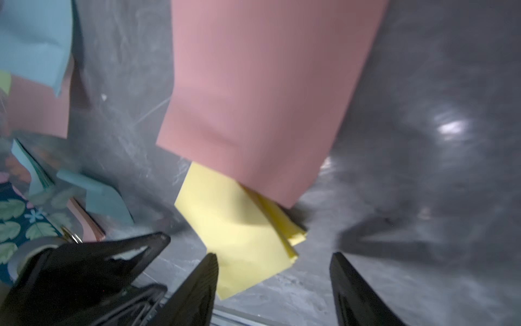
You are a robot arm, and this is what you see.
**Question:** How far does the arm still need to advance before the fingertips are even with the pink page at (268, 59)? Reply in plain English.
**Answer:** Roughly 1.5 cm.

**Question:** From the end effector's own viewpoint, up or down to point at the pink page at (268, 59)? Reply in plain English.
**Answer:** Camera frame says up.

